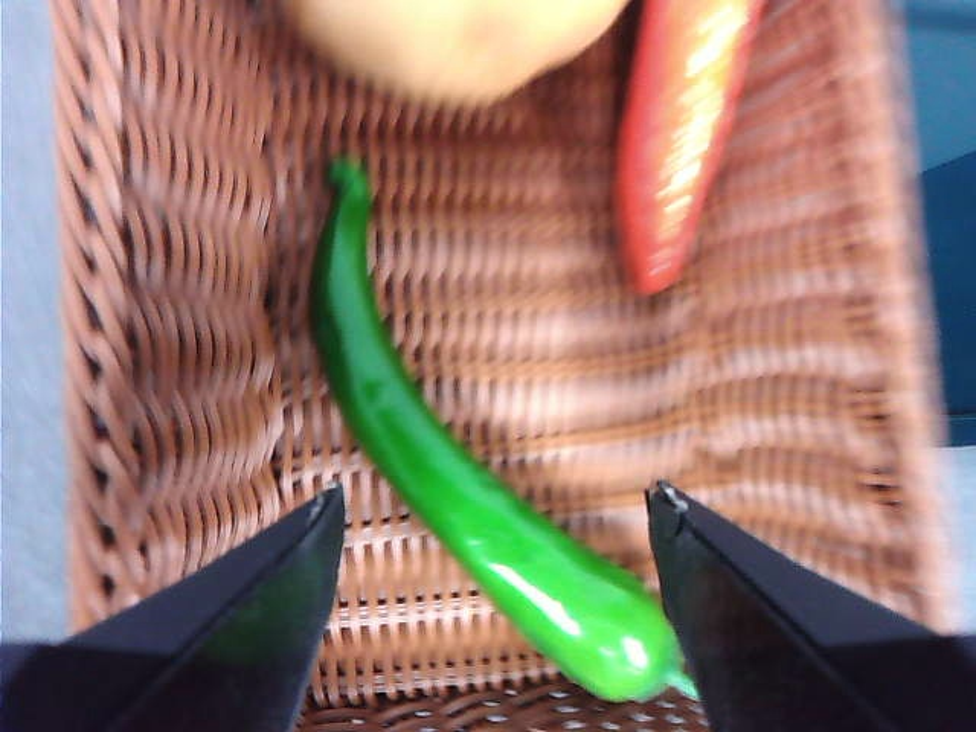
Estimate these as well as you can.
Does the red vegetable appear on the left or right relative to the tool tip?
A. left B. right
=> B
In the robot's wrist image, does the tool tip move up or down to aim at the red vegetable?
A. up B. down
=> A
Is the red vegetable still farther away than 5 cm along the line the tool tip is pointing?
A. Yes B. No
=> A
